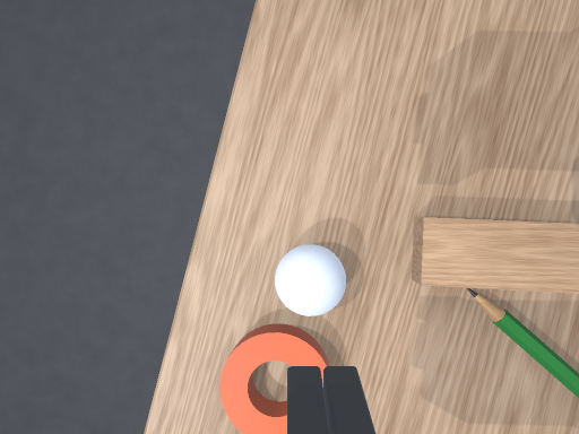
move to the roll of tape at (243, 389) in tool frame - 3.5 cm left; 7.2 cm down; 9.4 cm forward.
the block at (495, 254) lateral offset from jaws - 10.2 cm right.
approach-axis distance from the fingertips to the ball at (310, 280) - 8.6 cm.
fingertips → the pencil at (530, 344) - 16.6 cm.
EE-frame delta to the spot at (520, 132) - 12.8 cm right; 7.1 cm up; 13.4 cm forward.
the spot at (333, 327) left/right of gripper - Right.
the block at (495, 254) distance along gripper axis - 9.9 cm.
